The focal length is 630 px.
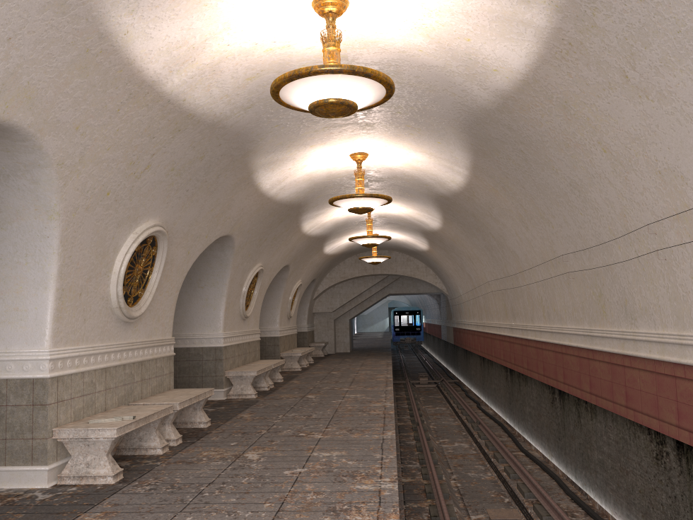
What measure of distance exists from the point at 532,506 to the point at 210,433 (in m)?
4.24

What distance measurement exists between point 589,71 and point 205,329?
870 cm

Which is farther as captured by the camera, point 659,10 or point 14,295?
point 14,295

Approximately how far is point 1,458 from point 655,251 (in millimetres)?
6143

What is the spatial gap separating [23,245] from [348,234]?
13249 millimetres

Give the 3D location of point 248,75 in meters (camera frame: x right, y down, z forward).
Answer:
(-0.96, -1.81, 6.16)

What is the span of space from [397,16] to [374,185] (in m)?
7.02

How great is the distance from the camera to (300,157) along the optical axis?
9412 mm

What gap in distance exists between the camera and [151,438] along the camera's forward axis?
22.8 feet

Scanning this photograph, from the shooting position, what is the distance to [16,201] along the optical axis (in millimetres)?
5385

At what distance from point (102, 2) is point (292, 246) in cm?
1112

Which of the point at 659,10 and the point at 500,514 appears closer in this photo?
the point at 659,10

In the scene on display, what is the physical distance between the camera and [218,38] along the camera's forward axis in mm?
5293

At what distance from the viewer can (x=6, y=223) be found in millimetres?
5529

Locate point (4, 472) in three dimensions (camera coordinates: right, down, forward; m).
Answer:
(-3.08, 1.91, 5.64)

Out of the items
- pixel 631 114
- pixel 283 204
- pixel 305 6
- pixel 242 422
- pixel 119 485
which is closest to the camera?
pixel 631 114

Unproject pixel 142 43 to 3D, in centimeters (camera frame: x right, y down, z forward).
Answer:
(-157, -166, 482)

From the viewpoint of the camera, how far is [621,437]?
23.2ft

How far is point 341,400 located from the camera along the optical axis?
10946 millimetres

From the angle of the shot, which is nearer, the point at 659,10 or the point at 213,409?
the point at 659,10

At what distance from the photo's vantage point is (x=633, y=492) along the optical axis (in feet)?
22.3

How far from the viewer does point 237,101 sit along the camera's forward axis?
6627 mm

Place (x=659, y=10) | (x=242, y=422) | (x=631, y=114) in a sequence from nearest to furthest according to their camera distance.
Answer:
(x=659, y=10) → (x=631, y=114) → (x=242, y=422)
